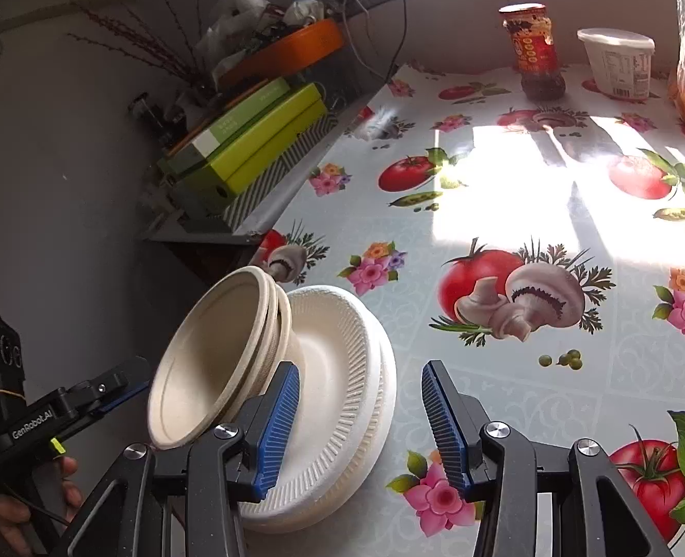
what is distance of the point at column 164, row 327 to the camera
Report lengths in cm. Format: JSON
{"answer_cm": 96.7}
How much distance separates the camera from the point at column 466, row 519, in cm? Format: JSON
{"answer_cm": 11.5}
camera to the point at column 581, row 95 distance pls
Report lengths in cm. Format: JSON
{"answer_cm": 28.8}
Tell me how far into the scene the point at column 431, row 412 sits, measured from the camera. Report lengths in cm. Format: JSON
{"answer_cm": 10.1}
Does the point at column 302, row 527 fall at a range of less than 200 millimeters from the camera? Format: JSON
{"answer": true}
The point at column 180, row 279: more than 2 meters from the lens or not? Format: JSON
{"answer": false}
